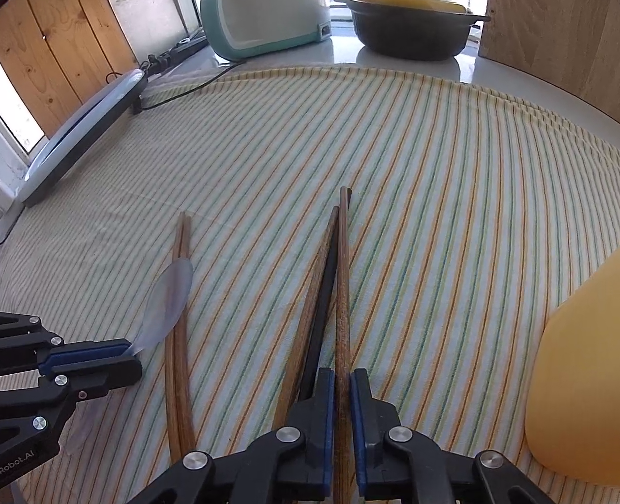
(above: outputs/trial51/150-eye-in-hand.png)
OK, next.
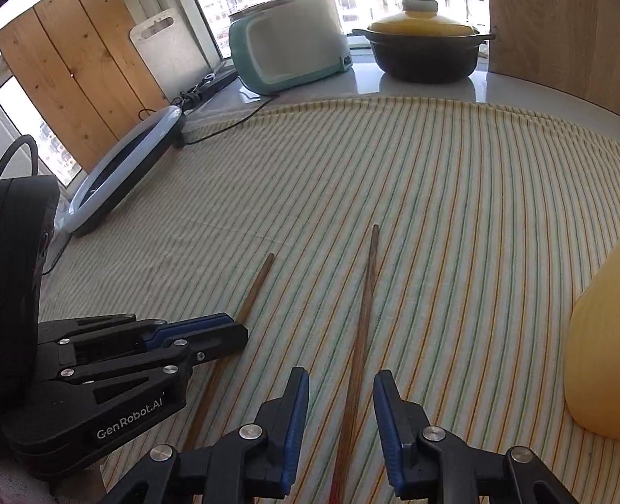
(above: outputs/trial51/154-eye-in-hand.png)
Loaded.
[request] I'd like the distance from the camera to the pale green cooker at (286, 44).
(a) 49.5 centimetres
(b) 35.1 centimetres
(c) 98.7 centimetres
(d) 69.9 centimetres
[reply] b
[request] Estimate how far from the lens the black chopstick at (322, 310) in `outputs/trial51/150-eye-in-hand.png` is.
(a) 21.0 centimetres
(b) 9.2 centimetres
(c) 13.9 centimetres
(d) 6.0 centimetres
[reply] c
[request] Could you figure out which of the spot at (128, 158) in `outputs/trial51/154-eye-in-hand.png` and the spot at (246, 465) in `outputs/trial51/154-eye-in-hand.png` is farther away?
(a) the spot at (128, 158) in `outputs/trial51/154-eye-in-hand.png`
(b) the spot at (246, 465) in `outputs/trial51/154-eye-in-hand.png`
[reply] a
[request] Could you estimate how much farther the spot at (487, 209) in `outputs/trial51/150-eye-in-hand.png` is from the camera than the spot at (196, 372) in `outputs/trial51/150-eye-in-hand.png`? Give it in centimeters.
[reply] 2.6 centimetres
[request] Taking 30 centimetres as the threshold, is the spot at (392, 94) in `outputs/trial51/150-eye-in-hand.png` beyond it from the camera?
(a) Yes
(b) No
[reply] b
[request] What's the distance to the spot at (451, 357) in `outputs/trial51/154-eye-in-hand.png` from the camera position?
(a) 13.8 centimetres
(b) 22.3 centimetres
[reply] a
